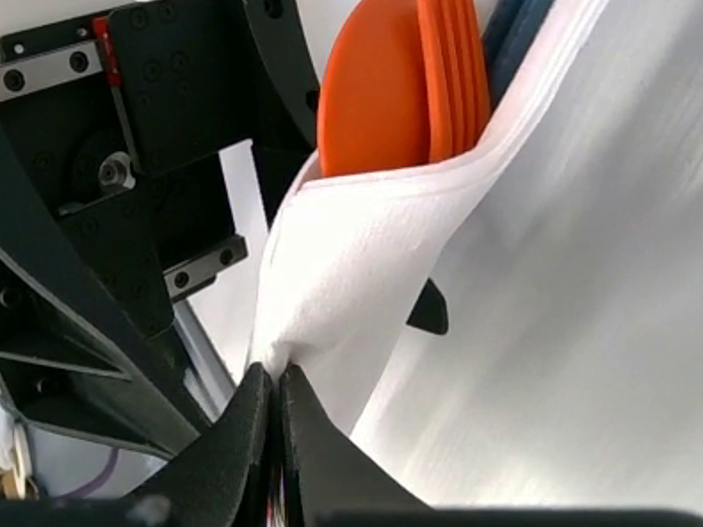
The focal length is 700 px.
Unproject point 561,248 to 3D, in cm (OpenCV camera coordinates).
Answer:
(6.2, -0.4, 21.2)

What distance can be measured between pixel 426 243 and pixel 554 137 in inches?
4.07

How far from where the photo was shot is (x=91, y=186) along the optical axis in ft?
0.685

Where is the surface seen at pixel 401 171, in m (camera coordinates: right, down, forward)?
(0.008, -0.015, 0.118)

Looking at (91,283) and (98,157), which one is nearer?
(91,283)

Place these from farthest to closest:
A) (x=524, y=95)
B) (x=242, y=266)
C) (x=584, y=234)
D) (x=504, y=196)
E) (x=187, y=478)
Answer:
1. (x=242, y=266)
2. (x=504, y=196)
3. (x=584, y=234)
4. (x=524, y=95)
5. (x=187, y=478)

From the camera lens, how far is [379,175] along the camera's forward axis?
0.115m

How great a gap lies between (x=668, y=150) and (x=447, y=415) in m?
0.117

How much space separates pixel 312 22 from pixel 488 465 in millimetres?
202

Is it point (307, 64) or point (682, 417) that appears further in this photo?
point (307, 64)

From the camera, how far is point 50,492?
79.2 cm

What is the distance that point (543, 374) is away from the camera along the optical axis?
0.719 ft

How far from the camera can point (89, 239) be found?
0.200 m

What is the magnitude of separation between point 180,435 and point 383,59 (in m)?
0.096

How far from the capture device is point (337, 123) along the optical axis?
0.376 ft

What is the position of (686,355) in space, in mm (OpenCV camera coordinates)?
(84, 23, 183)

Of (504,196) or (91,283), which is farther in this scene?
(504,196)

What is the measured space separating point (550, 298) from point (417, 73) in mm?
113

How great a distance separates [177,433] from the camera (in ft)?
0.527

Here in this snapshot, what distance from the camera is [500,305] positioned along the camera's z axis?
232 millimetres

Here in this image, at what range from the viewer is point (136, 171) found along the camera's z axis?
0.709ft

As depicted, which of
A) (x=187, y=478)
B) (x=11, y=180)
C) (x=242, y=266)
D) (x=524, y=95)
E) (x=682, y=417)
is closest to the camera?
(x=187, y=478)

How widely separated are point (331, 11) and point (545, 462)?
20.1cm
